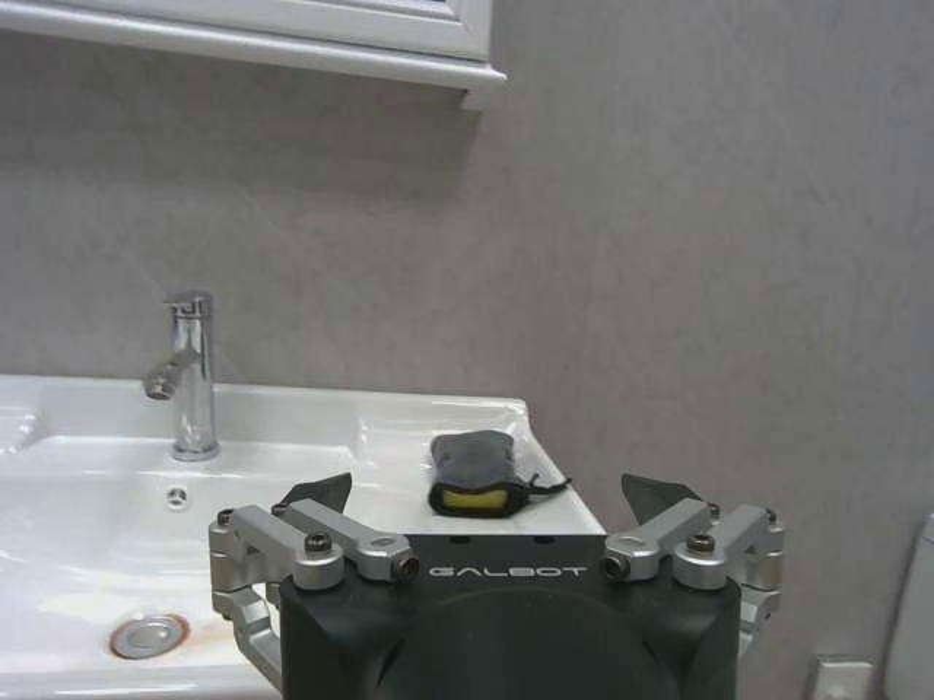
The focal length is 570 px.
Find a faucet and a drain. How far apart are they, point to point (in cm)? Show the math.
Faucet: at (196, 426), depth ≈ 65.2 cm
Drain: at (153, 635), depth ≈ 54.9 cm
Difference in the image plane ≈ 19.0 cm
Depth difference = 65.2 - 54.9 = 10.3 cm
Distance = sqrt(difference in the image plane^2 + depth difference^2) = sqrt(19.0^2 + 10.3^2) = 21.6 cm
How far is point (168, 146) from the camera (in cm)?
66.6
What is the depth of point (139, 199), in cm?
67.2
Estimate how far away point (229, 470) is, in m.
0.643
